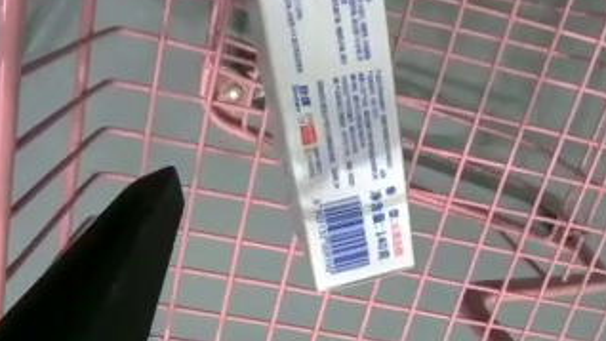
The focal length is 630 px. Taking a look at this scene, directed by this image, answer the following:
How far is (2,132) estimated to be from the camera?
176mm

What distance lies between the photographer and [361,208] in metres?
0.246

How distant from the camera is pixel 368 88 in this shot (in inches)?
8.99

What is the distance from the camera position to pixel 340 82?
0.226m

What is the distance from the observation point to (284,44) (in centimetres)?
21.8

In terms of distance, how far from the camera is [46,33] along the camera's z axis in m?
0.872

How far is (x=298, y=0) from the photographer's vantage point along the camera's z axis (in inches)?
8.43

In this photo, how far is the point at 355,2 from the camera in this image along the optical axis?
8.54 inches
